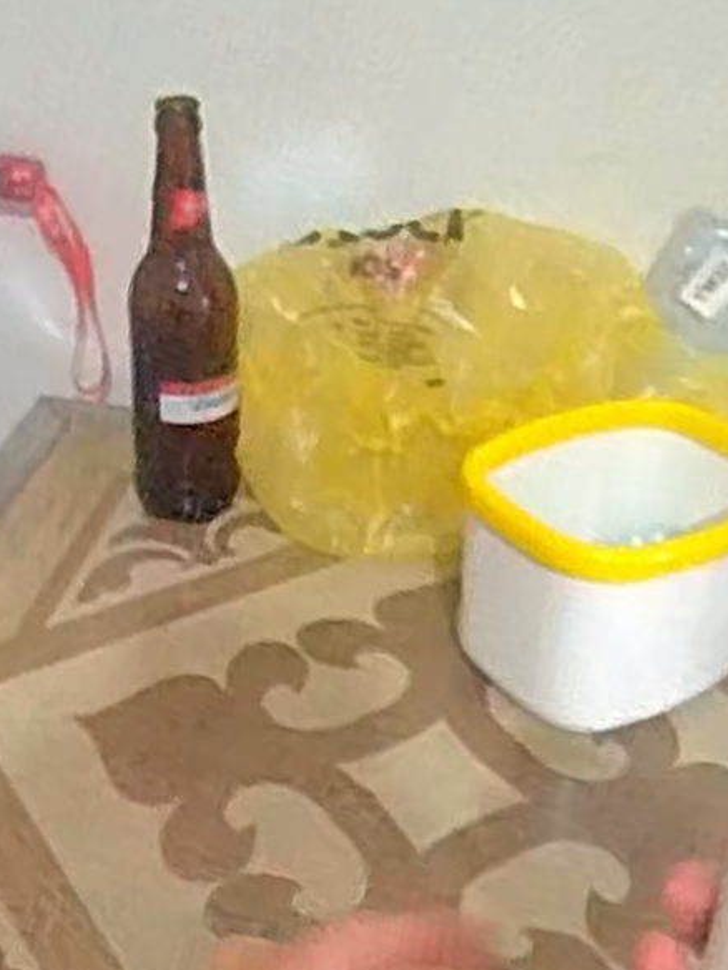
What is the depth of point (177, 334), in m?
0.736
